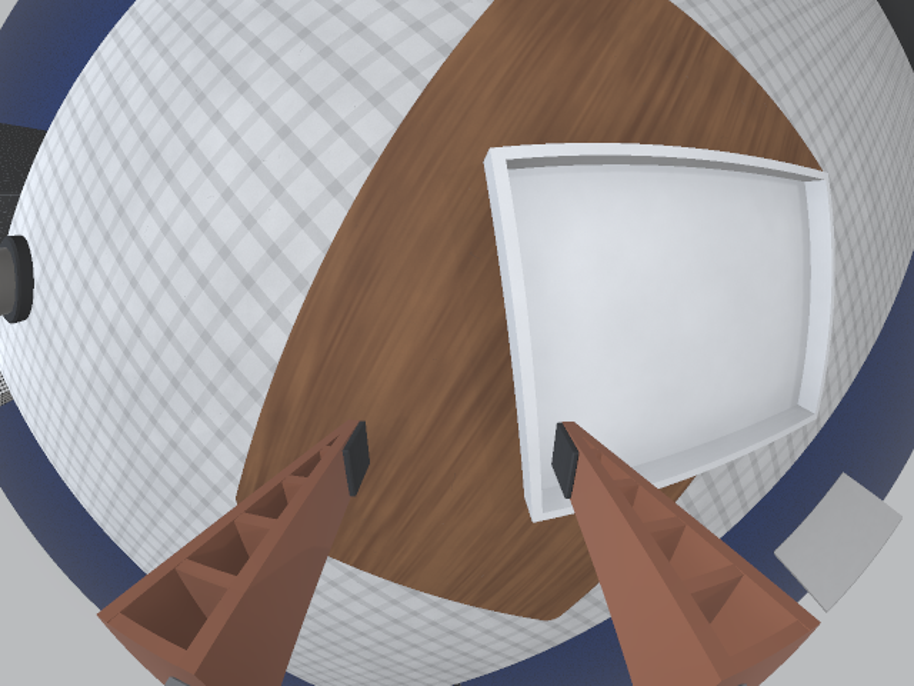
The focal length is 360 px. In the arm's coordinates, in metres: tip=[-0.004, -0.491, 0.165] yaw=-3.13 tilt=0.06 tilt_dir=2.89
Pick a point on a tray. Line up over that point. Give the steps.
Tray: at (660, 302)
Where the gripper would land: (454, 373)
Gap right in the image ≈ 0.124 m
Gap up in the image ≈ 0.044 m
Image right, in the arm's axes = (cos(yaw), sin(yaw)) = (cos(-3.13), sin(-3.13)) = (-1.000, -0.012)
Image up, in the arm's axes = (-sin(yaw), cos(yaw)) = (0.012, -1.000)
Move = gap right * image right + gap up * image up = 0.124 * (-1.000, -0.012) + 0.044 * (0.012, -1.000) = (-0.123, -0.045) m
New position = tip + move = (-0.004, -0.491) + (-0.123, -0.045) = (-0.127, -0.536) m
Length of the move = sqrt((-0.123)^2 + (-0.045)^2) = 0.131 m
Lined up before the move (within 0.02 m)? 0.131 >= 0.02, so no
